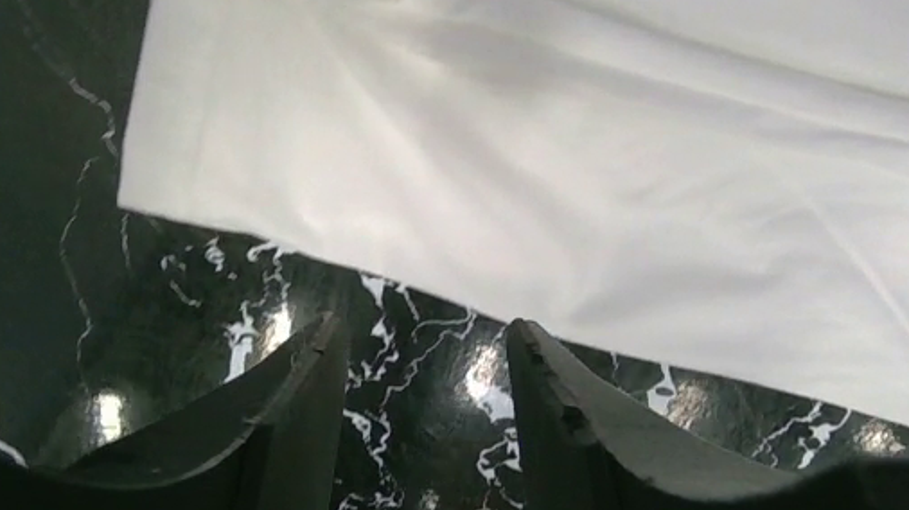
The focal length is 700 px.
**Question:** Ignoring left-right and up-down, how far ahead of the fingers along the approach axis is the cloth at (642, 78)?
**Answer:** 8.0 cm from the fingertips.

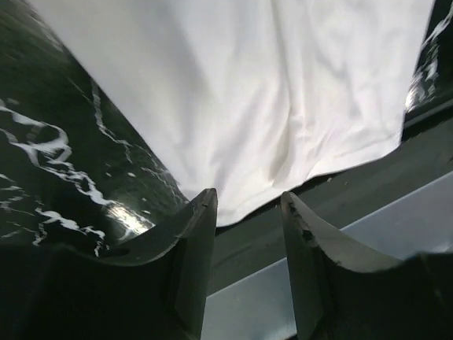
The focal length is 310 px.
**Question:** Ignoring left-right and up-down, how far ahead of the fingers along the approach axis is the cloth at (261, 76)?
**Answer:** 7.4 cm from the fingertips.

